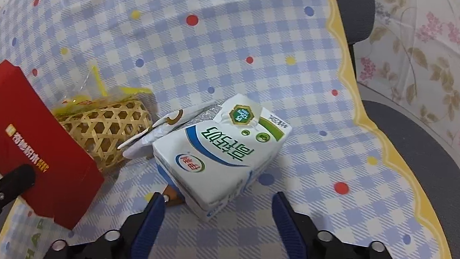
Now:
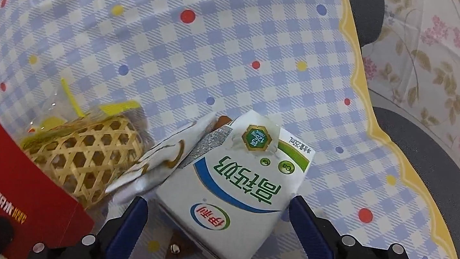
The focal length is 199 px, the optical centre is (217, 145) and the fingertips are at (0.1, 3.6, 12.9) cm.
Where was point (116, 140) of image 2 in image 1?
[130, 116]
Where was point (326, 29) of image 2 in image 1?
[313, 28]
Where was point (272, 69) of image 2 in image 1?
[263, 64]
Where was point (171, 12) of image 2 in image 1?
[178, 16]
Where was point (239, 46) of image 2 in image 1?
[236, 44]
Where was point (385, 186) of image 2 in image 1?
[365, 165]
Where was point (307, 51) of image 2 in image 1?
[295, 48]
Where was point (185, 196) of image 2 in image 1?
[173, 147]
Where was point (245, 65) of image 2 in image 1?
[240, 60]
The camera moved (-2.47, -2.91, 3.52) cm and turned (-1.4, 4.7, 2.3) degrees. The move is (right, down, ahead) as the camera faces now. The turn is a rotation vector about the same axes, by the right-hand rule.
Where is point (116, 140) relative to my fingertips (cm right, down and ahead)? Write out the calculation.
Same point in image 1: (130, 116)
Lens distortion: too large to triangulate
Depth by eye ≈ 16.4 cm
Right of the camera ≈ -9.2 cm
Down from the camera ≈ -0.5 cm
From the fingertips = (right, down, depth) - fingertips = (-9.2, -0.5, 16.4) - (0.1, 3.6, 12.9) = (-9.3, -4.1, 3.5) cm
If I closed now, would that point be between the fingertips? no
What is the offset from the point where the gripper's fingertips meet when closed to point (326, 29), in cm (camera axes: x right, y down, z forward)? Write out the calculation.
Same point in image 1: (313, 28)
Lens distortion: too large to triangulate
Depth by eye ≈ 18.3 cm
Right of the camera ≈ 13.2 cm
Down from the camera ≈ -14.0 cm
From the fingertips = (right, down, depth) - fingertips = (13.2, -14.0, 18.3) - (0.1, 3.6, 12.9) = (13.1, -17.6, 5.4) cm
If I closed now, would that point be between the fingertips? no
